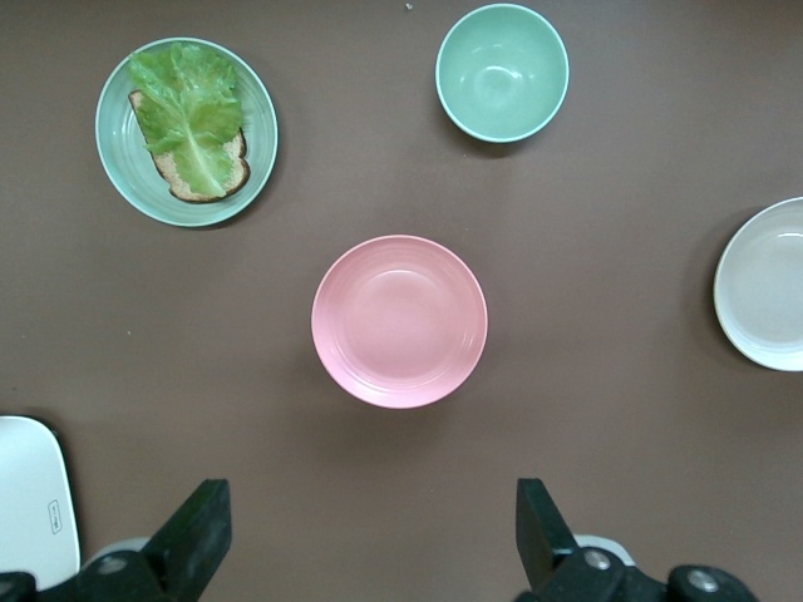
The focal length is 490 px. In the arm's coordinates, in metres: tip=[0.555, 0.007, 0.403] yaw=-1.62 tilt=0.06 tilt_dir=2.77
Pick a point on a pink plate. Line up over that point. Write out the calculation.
Pink plate: at (399, 314)
Going straight down, the gripper lands at: (403, 308)
Error right in the image ≈ -0.005 m
Error up in the image ≈ -0.007 m
Image right, in the arm's axes = (cos(yaw), sin(yaw)) = (cos(-1.62), sin(-1.62)) = (-0.049, -0.999)
Image up, in the arm's axes = (-sin(yaw), cos(yaw)) = (0.999, -0.049)
Move = error right × image right + error up × image up = -0.005 × (-0.049, -0.999) + (-0.007) × (0.999, -0.049) = (-0.007, 0.005) m
New position = tip + move = (0.555, 0.007) + (-0.007, 0.005) = (0.548, 0.012) m
Length of the move = √((-0.007)² + 0.005²) = 0.009 m
Lined up before moving (within 0.02 m)? 0.009 < 0.02, so yes
